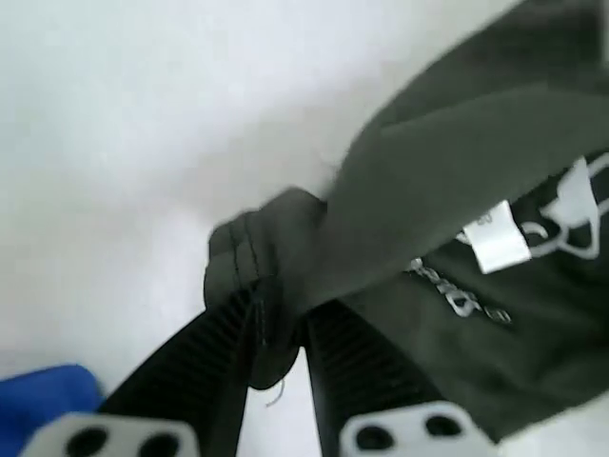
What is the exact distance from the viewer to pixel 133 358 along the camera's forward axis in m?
0.26

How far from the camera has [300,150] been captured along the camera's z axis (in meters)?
0.23

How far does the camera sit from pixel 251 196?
24.1 cm

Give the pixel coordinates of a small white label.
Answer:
[497, 239]

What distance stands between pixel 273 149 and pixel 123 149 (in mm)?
87

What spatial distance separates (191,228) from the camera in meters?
0.25

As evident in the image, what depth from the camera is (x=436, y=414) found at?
0.08 meters

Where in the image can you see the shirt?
(277, 248)

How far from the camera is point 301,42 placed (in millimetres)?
228

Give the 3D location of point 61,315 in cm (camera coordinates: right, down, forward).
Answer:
(-14.9, 5.4, 26.6)

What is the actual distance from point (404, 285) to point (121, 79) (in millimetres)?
192

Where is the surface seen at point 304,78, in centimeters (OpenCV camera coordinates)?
(0.1, -8.0, 23.0)

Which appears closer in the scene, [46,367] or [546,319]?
[546,319]

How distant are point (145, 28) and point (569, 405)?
0.30m

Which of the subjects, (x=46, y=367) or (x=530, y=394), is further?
(x=46, y=367)

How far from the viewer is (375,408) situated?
82mm

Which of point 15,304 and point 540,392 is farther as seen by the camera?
point 15,304

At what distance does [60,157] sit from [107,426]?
224 millimetres

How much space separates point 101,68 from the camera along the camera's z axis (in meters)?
0.24
